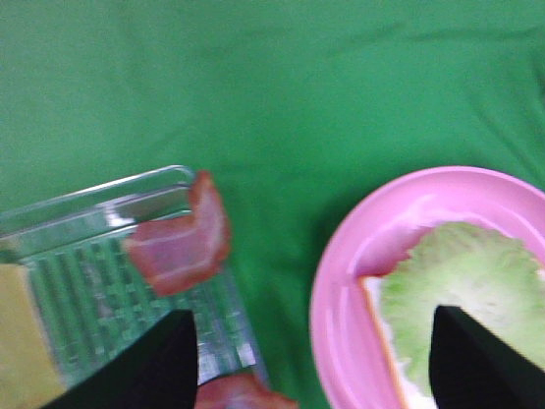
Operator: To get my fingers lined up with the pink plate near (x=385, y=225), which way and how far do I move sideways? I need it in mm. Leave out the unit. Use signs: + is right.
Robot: 53
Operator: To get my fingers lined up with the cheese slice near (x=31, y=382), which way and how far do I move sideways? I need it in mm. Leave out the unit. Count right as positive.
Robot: -155
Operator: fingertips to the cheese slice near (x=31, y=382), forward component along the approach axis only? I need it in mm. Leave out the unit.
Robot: 122
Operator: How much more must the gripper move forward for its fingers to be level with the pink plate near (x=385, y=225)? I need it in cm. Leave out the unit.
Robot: 20.5
